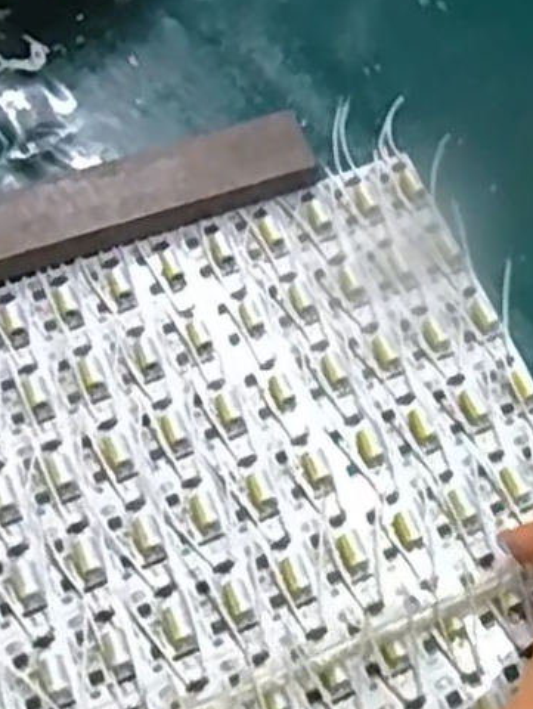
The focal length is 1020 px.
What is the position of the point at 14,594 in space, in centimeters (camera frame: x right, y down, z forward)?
(-9.1, 8.6, 37.8)

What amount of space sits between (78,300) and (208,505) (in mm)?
105

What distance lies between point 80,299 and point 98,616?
13.0cm

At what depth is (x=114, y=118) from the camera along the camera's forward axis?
1.554 ft

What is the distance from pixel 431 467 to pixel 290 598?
74 millimetres

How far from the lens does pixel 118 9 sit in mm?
505

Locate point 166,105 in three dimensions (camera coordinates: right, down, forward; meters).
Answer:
(-0.047, -0.117, 0.476)

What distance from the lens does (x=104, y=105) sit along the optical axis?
1.572ft

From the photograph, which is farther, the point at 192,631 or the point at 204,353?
the point at 204,353

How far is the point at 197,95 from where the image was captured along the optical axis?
0.48 meters

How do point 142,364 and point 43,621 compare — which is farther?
point 142,364

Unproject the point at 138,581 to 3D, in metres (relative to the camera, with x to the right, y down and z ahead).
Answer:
(-0.046, 0.082, 0.378)

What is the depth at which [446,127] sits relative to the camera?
0.46 metres

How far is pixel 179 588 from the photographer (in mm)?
377

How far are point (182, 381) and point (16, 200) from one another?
0.11 m

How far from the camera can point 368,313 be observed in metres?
0.42

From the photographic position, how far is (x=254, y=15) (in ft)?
1.64

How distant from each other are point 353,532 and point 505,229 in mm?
149

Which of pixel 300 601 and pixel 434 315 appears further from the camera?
pixel 434 315

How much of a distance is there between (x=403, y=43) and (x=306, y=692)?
30.3 centimetres

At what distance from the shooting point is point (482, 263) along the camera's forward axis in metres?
0.42
